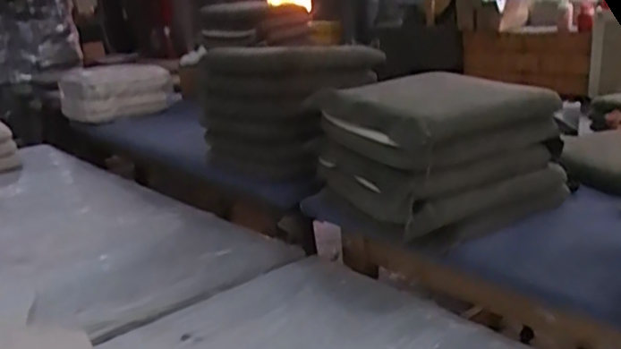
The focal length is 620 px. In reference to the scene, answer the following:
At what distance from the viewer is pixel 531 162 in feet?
4.455

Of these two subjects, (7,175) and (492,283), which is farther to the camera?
(7,175)

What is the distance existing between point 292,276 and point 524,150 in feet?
2.038

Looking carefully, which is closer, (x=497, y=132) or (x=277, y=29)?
(x=497, y=132)

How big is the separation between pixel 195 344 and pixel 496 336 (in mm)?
605

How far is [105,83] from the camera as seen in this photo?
8.371ft

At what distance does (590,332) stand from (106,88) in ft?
6.904

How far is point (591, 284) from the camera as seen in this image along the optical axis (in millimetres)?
1183

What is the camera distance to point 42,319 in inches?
55.39

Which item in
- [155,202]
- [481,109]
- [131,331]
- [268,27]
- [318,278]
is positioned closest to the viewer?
[481,109]

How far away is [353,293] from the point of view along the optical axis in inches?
57.21

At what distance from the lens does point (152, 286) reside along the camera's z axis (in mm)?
1528

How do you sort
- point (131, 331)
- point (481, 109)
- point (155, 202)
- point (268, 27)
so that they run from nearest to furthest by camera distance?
point (481, 109) < point (131, 331) < point (155, 202) < point (268, 27)

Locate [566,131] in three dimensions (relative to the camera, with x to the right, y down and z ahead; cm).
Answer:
(57.0, -9.7, 138.1)

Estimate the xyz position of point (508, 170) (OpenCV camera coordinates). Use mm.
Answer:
(425, -9, 1331)

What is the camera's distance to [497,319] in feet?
7.263

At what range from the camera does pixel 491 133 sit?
126.6cm

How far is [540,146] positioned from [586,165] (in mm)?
285

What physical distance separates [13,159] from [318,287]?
1.833 m

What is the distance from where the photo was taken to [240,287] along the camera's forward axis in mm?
1504

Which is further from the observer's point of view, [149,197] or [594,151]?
[149,197]

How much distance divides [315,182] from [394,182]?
1.053ft

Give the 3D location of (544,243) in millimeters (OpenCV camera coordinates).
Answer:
(481, 143, 1277)
